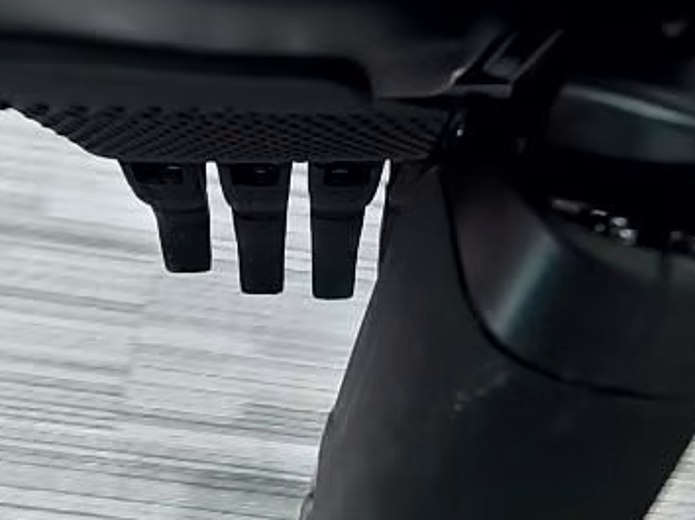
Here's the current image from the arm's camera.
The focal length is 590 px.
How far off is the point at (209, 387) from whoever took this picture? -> 537 millimetres.
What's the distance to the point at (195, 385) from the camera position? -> 536 millimetres.
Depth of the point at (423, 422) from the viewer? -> 68 millimetres.
